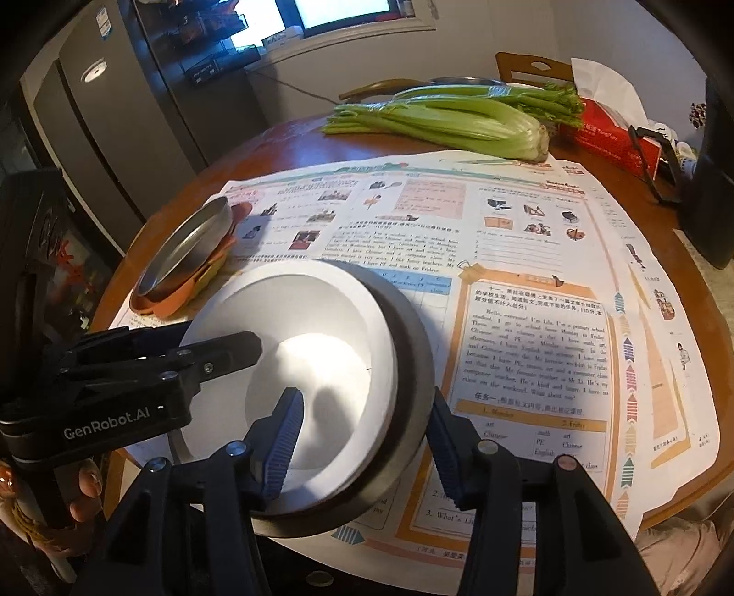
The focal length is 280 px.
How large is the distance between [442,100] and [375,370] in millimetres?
394

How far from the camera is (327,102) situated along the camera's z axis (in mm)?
1088

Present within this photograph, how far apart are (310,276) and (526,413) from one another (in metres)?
0.130

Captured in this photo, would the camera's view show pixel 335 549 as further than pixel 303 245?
No

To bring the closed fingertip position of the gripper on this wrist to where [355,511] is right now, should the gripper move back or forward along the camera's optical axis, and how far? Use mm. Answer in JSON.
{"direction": "back", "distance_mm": 48}

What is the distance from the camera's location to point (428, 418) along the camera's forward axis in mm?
95

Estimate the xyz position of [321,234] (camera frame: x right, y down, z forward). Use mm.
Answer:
(-38, -77, 244)

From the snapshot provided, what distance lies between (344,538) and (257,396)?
0.091 m

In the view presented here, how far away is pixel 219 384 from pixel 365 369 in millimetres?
79

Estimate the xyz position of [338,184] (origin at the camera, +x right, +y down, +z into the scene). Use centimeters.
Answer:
(-3.0, -15.8, 29.8)

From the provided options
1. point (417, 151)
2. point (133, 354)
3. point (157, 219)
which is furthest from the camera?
point (157, 219)

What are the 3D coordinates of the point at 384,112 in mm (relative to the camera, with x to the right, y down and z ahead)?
(31, -314, 339)

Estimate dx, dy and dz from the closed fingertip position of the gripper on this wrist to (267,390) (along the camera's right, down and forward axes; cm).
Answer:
(-5.5, 0.3, 1.9)

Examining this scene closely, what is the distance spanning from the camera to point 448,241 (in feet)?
0.674

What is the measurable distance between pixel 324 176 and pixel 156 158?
930 mm

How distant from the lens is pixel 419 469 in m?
0.124

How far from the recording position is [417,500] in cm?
11.5

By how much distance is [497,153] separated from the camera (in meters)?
0.270

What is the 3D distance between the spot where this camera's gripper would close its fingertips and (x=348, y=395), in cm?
1.0

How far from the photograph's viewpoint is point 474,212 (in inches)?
8.66

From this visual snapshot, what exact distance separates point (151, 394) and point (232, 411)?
0.228 ft

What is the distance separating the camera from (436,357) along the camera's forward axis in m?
0.156

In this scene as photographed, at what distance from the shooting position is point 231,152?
1.925ft

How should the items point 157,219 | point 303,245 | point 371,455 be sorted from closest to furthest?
point 371,455 → point 303,245 → point 157,219

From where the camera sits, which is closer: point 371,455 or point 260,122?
point 371,455

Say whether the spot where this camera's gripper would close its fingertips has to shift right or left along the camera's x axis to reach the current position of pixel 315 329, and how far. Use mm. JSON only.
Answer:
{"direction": "left", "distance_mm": 27}

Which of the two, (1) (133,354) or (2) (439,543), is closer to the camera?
(2) (439,543)
